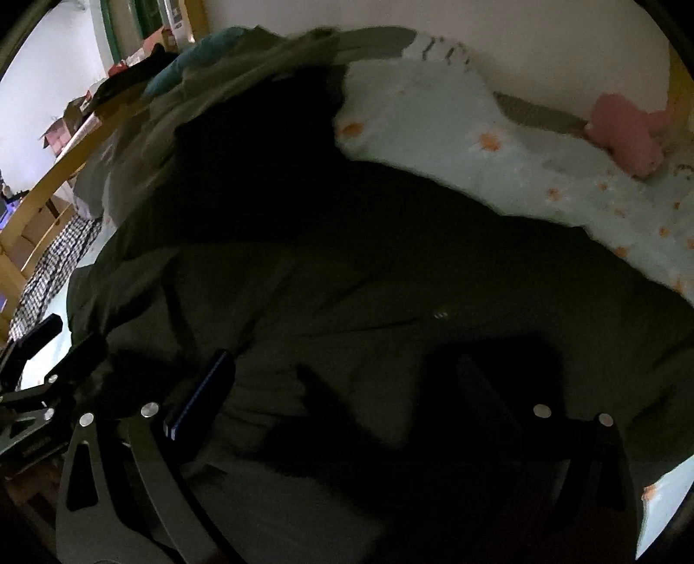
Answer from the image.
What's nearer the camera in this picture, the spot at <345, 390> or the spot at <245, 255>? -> the spot at <345, 390>
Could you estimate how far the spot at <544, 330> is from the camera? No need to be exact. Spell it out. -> six inches
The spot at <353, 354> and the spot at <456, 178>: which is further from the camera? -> the spot at <456, 178>
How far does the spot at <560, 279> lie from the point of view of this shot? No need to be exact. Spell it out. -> six inches
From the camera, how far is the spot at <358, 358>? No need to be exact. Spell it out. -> six inches
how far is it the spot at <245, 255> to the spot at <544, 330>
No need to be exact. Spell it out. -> nine inches
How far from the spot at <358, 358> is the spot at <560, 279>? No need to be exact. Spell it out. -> seven inches
